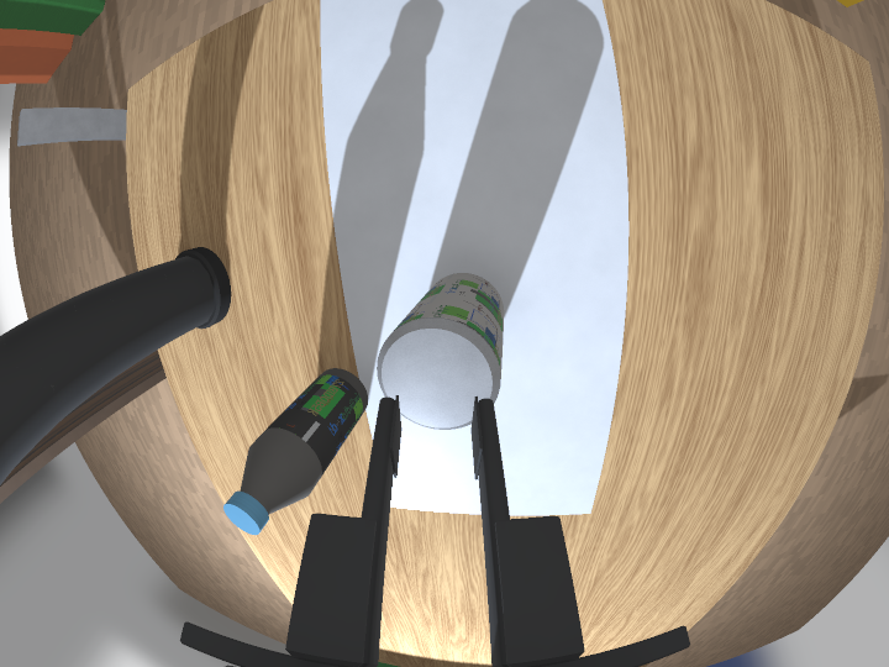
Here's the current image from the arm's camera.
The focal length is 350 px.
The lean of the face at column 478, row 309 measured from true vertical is 0 deg.
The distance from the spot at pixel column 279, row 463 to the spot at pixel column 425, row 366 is 13.2 centimeters.
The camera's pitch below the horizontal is 67 deg.
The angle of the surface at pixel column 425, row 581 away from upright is 90 deg.
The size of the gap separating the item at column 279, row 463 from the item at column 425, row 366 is 9.1 centimeters.
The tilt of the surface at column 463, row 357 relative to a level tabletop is 0 deg.
